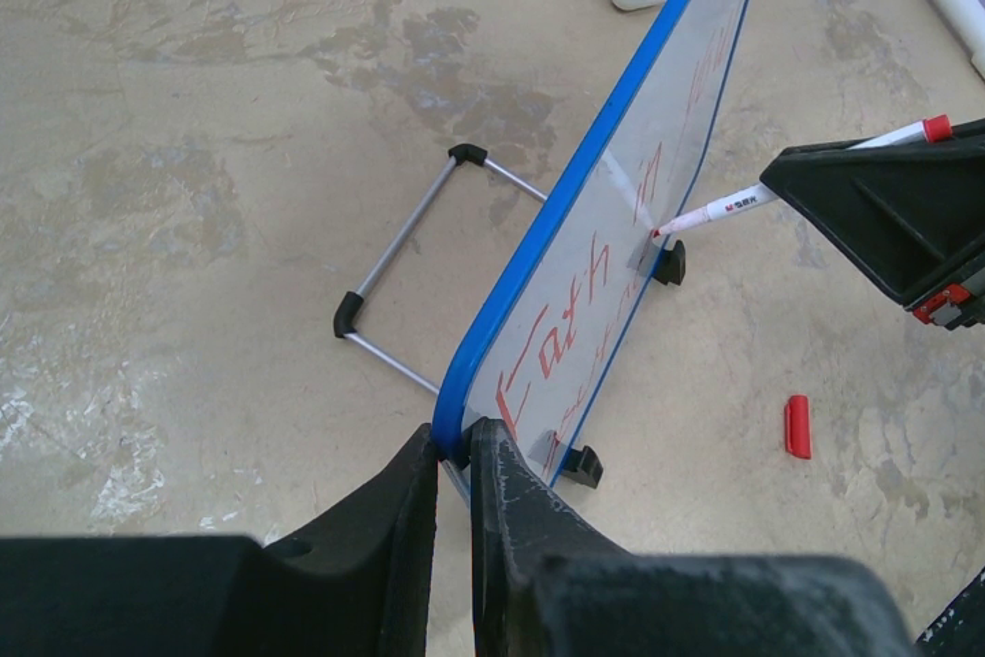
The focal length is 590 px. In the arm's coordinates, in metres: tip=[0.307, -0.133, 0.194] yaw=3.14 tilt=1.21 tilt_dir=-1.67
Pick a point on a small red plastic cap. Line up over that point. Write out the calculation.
Small red plastic cap: at (799, 445)
Spot straight below the gripper: (396, 492)
Gap right in the picture ≈ 0.260 m
Gap up in the picture ≈ 0.034 m
Picture right, in the arm's axes = (cos(yaw), sin(yaw)) = (cos(3.14), sin(3.14)) = (-1.000, 0.002)
Picture up, in the arm's axes = (-sin(yaw), cos(yaw)) = (-0.002, -1.000)
Move = gap right × picture right + gap up × picture up = 0.260 × (-1.000, 0.002) + 0.034 × (-0.002, -1.000) = (-0.260, -0.033) m
New position = tip + move = (0.307, -0.133) + (-0.260, -0.033) = (0.047, -0.166) m
Distance to move = √((-0.260)² + (-0.033)²) = 0.262 m
Lined up before moving (within 0.02 m)? 0.262 ≥ 0.02, so no
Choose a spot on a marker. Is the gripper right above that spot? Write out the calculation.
Marker: at (932, 129)
Spot straight below the gripper: (396, 492)
Gap right in the picture ≈ 0.182 m
Gap up in the picture ≈ 0.123 m
Picture right, in the arm's axes = (cos(yaw), sin(yaw)) = (cos(3.14), sin(3.14)) = (-1.000, 0.002)
Picture up, in the arm's axes = (-sin(yaw), cos(yaw)) = (-0.002, -1.000)
Move = gap right × picture right + gap up × picture up = 0.182 × (-1.000, 0.002) + 0.123 × (-0.002, -1.000) = (-0.182, -0.123) m
New position = tip + move = (0.307, -0.133) + (-0.182, -0.123) = (0.125, -0.256) m
Distance to move = √((-0.182)² + (-0.123)²) = 0.220 m
Lined up (within 0.02 m)? 0.220 ≥ 0.02, so no
